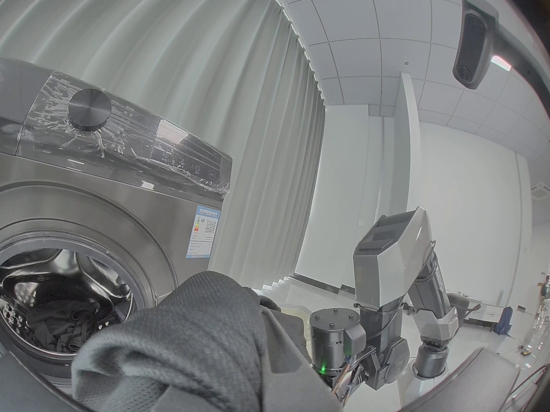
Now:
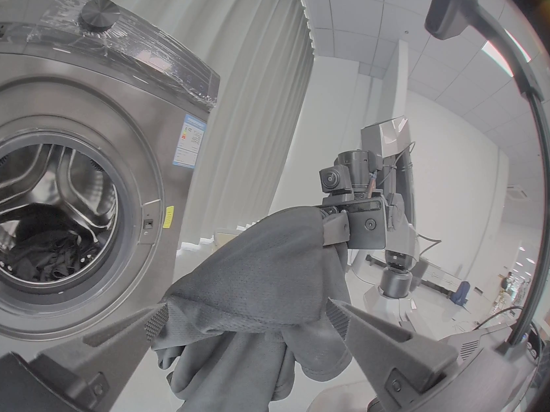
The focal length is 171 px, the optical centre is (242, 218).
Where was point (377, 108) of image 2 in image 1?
[392, 149]
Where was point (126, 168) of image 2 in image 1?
[137, 266]
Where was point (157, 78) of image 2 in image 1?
[162, 175]
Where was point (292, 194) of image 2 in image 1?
[318, 249]
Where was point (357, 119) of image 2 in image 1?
[375, 164]
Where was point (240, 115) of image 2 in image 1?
[259, 178]
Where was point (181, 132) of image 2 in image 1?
[193, 225]
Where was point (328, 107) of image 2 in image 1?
[345, 157]
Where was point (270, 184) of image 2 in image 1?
[295, 240]
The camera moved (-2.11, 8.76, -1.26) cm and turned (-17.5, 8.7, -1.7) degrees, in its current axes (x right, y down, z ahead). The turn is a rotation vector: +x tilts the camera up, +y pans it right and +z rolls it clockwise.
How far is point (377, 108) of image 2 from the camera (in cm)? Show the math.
In image 1: (392, 149)
Lens distortion: too large to triangulate
Depth by eye ≈ 182.0 cm
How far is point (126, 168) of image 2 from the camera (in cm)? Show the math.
In image 1: (137, 266)
Lens distortion: too large to triangulate
Depth by eye ≈ 25.8 cm
